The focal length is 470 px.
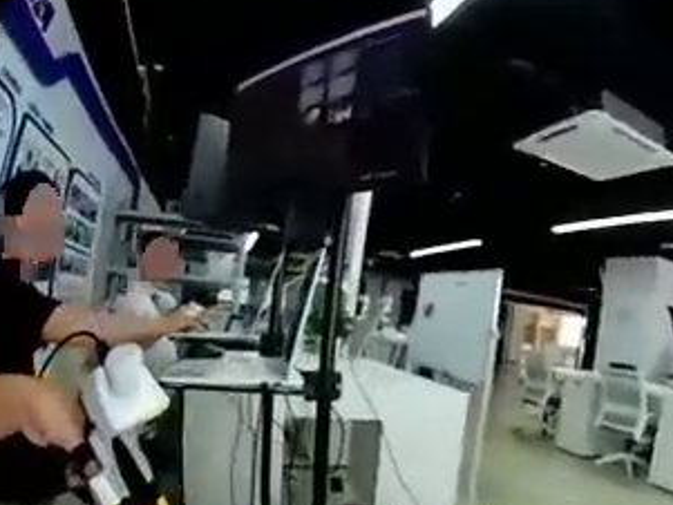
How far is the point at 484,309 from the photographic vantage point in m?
2.344

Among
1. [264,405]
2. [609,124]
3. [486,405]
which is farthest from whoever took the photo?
[609,124]

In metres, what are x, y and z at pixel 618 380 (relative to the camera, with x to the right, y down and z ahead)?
(2.290, 0.992, 3.249)

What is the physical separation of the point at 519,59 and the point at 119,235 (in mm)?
4346

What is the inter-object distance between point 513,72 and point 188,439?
2.790 m

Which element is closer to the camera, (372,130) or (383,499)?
(372,130)

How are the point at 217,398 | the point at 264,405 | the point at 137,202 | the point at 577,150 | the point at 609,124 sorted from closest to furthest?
1. the point at 264,405
2. the point at 217,398
3. the point at 609,124
4. the point at 577,150
5. the point at 137,202

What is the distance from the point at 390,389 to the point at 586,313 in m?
3.970

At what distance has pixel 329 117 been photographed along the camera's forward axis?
3.124ft

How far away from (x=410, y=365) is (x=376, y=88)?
244.5cm

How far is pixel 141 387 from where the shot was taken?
0.441 metres

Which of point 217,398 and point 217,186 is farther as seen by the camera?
point 217,398

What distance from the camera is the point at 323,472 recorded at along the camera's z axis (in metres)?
0.986

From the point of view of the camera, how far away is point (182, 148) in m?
5.180

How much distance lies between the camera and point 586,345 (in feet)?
15.617

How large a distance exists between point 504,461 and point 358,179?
130.36 inches

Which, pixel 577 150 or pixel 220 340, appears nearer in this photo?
pixel 220 340

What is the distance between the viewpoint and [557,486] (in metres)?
2.747

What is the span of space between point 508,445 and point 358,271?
218.1 centimetres

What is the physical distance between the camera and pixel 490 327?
7.339ft

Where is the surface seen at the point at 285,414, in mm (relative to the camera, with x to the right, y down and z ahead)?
(-215, 612, 1750)

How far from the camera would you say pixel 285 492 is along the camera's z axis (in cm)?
176.0

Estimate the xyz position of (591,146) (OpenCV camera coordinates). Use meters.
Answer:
(1.744, -0.852, 2.985)
